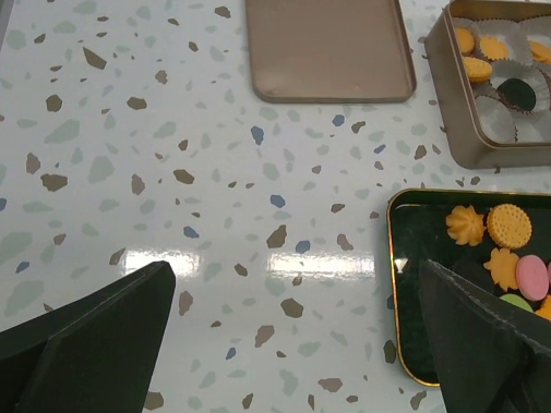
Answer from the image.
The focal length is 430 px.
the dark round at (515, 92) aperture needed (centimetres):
4.5
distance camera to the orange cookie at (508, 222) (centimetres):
43.6
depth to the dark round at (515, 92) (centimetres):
49.6
